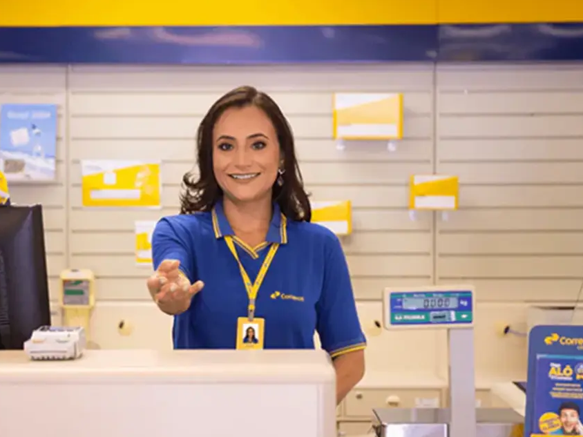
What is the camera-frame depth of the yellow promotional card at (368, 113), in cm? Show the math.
Edge pixels: (333, 116), (402, 116)
Physical span across the view ≈ 37.8 cm
Span in pixels = 402 - 333 = 69 px
Focal length ≈ 830 px
Distance from the camera = focal length · physical span / span in pixels = 830 · 37.8 / 69 = 454.7 cm
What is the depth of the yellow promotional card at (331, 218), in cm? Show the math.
Edge pixels: (311, 218), (352, 218)
Physical span across the view ≈ 22.1 cm
Span in pixels = 352 - 311 = 41 px
Distance from the camera = focal length · physical span / span in pixels = 830 · 22.1 / 41 = 447.4 cm
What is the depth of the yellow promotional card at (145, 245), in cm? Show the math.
Edge pixels: (145, 220), (141, 265)
Physical span across the view ≈ 24.9 cm
Span in pixels = √((145 - 141)² + (265 - 220)²) = 45 px
Distance from the camera = focal length · physical span / span in pixels = 830 · 24.9 / 45 = 459.3 cm
